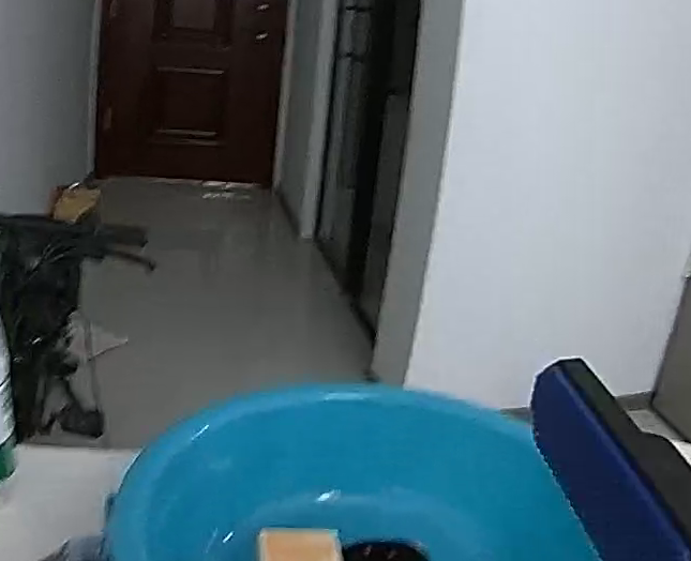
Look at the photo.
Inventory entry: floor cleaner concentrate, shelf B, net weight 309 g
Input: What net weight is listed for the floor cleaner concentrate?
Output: 309 g
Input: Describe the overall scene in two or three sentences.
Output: A bright blue basin sits in the foreground with a few items inside it, and a dark blue and black object juts in from the right. Behind it, a hallway with a shiny grey floor leads to a dark reddish-brown door. There are pale walls on both sides, and a dark, cluttered-looking object stands on the left.
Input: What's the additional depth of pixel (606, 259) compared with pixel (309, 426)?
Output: Around 1.33 metres
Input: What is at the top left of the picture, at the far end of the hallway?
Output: It is a dark reddish-brown door with raised panels.
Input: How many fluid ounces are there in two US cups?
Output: 16 fluid ounces
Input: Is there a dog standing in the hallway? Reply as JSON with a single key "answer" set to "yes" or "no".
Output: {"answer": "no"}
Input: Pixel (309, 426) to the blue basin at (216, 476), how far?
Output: Around 0.09 metres
